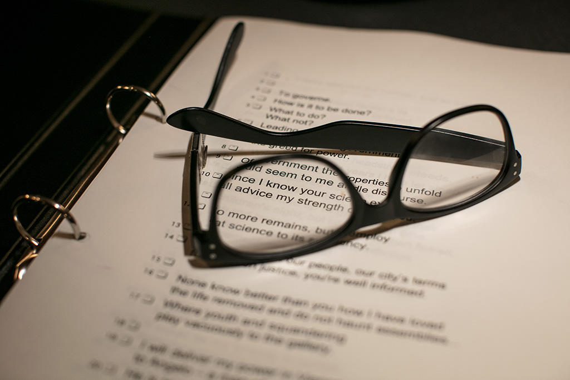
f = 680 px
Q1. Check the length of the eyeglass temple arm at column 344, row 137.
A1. 141mm.

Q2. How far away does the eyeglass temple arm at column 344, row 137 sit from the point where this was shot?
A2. 283mm.

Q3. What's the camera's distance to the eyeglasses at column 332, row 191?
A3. 268mm.

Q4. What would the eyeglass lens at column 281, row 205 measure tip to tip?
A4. 52mm.

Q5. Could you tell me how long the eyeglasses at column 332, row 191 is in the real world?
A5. 133mm.

